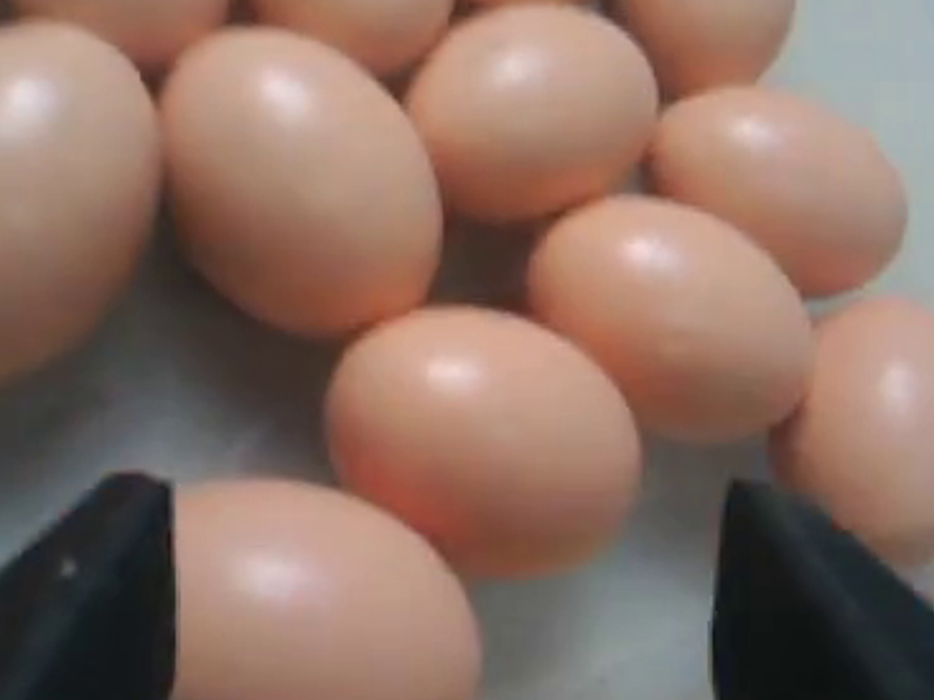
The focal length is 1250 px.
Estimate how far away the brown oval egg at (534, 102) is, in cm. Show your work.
Physical span ≈ 4.1 cm
Opposite edges: (497, 11), (576, 201)
Span in the image = √((576 - 497)² + (201 - 11)²) = 206 px
Depth = focal length × physical span / span in the image = 1250 × 4.1 / 206 = 24.9 cm
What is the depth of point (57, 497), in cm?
20.6
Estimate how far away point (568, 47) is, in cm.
23.8
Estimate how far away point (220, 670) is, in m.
0.164
